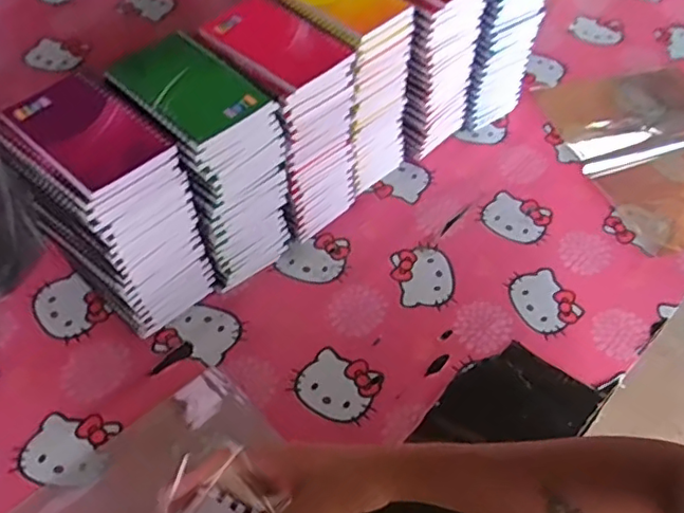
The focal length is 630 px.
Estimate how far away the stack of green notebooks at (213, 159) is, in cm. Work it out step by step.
Endpoints: (161, 40), (280, 257)
Real size ≈ 24.8 cm
Apparent size = sqrt((280 - 161)^2 + (257 - 40)^2) = 247 px
Distance = focal length * real size / apparent size = 630 * 24.8 / 247 = 63.3 cm
